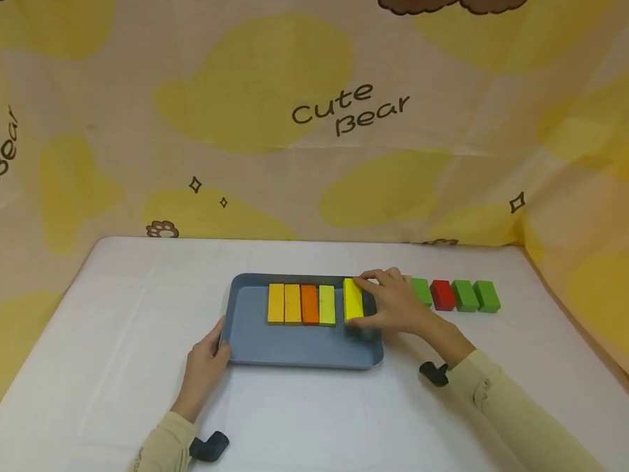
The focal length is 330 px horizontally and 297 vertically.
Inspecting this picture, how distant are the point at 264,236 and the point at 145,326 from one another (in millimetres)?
323

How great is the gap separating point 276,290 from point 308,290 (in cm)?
6.2

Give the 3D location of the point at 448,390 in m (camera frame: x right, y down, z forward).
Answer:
(0.196, 0.254, 0.520)

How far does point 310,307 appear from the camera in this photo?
2.065 feet

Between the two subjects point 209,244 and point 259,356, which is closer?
point 259,356

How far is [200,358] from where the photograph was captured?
501mm

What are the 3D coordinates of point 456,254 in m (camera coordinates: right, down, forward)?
(0.307, 0.045, 0.769)

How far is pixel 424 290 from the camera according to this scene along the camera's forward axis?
0.67 meters

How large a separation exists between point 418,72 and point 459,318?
477mm

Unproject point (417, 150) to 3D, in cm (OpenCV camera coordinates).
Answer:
(17.6, -16.5, 59.8)

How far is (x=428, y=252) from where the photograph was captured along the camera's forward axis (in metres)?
0.77

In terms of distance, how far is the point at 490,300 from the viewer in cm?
66.0

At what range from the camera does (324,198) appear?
0.68 metres

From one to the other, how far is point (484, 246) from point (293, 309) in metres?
0.47

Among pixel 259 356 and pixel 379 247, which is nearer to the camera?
pixel 259 356

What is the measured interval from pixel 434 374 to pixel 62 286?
0.69 meters

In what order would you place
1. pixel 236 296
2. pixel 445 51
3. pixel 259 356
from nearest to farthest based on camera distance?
pixel 445 51 → pixel 259 356 → pixel 236 296

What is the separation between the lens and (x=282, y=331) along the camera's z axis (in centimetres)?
60.1

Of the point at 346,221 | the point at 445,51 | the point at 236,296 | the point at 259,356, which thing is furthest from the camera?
the point at 346,221

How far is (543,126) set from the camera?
1.917 ft

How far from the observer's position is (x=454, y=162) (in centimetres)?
61.3

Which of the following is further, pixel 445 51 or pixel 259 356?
pixel 259 356

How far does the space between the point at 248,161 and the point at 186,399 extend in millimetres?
438
